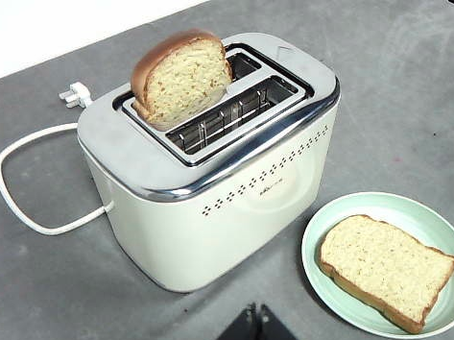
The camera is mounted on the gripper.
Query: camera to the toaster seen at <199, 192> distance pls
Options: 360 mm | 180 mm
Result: 360 mm
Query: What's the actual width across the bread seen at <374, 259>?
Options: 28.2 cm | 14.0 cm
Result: 14.0 cm
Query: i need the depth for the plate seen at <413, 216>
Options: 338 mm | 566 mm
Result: 566 mm
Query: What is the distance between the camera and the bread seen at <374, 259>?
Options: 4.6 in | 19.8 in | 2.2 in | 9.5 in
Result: 19.8 in
